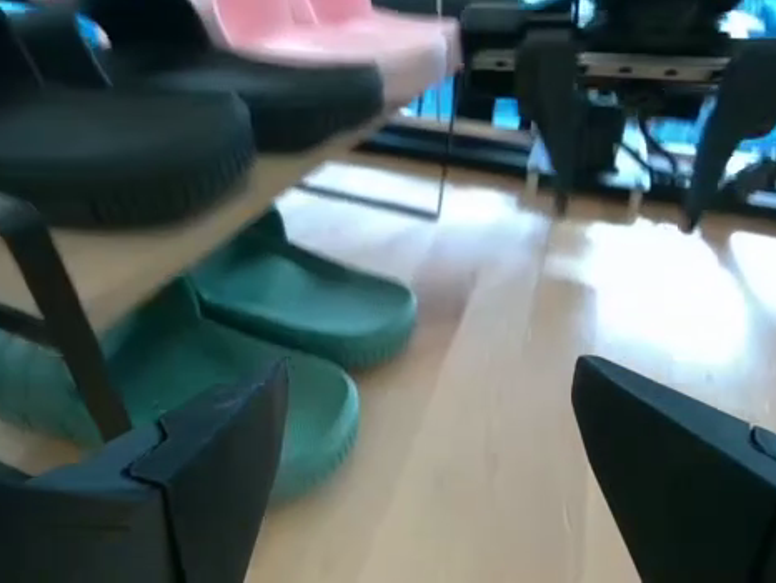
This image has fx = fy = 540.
how far is the green slides @ (222, 350) away from the gripper tips
Report lengths in cm. Leave out the unit.
Answer: 23.4
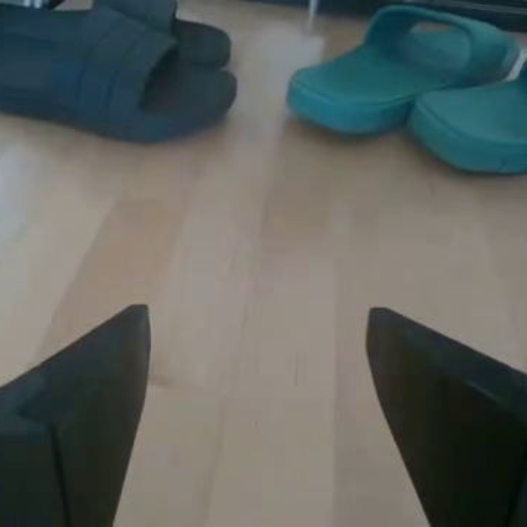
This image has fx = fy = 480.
how far is the black slides @ (91, 66) away from the gripper tips
Report lengths in cm. Leave out the unit.
Answer: 29.6
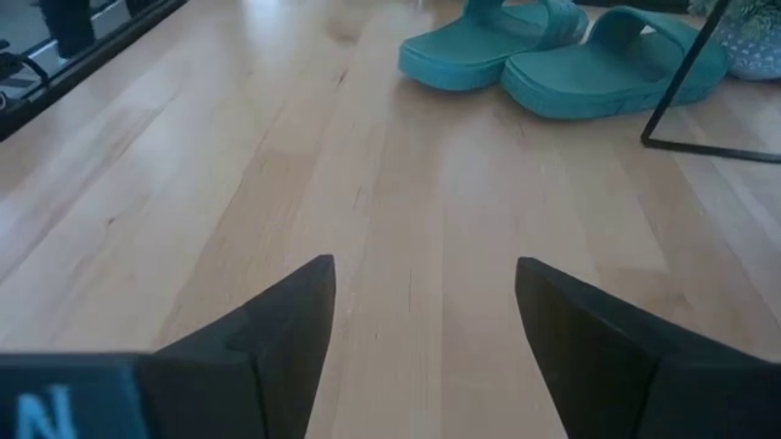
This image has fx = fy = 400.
how far is the green slides @ (574, 55) away from the gripper tips
Report lengths in cm. Leave out the unit.
Answer: 35.9
